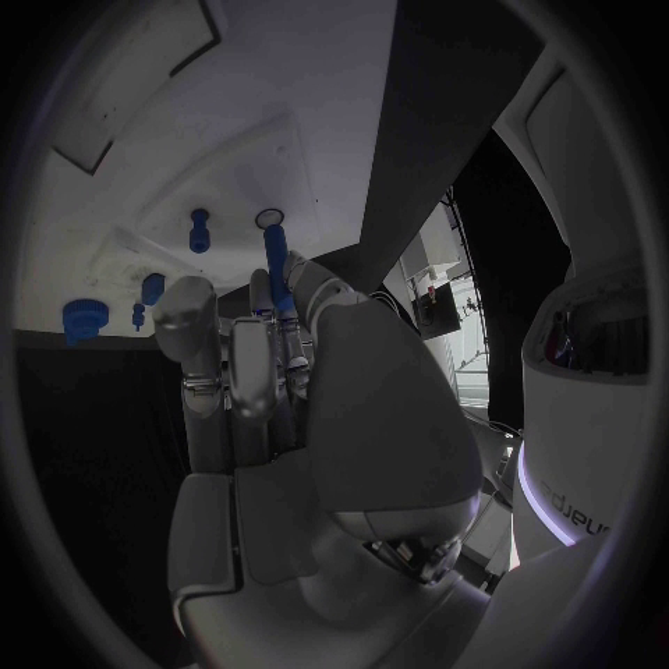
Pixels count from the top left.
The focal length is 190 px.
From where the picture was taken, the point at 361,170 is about 5 inches away.
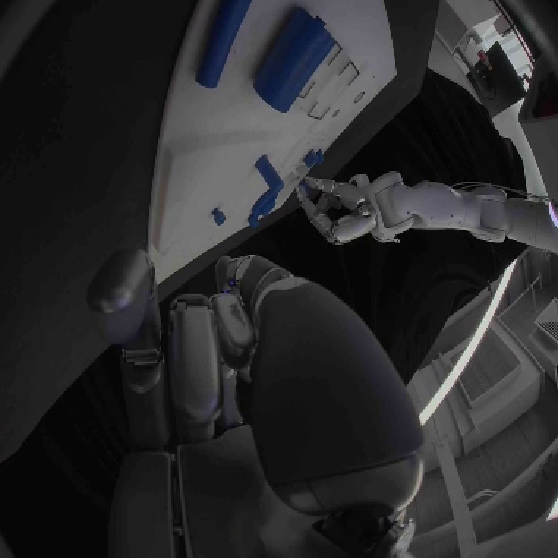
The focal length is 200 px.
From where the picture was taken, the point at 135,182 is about 5 inches away.
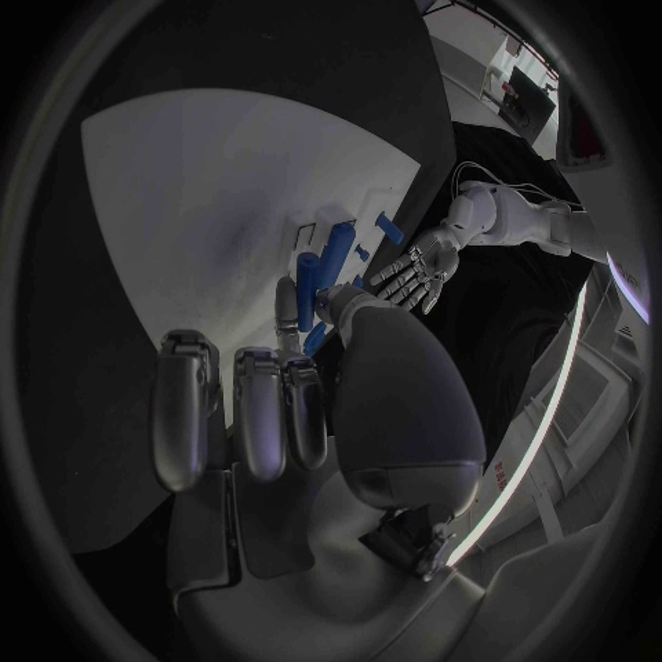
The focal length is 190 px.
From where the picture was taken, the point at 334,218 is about 7 inches away.
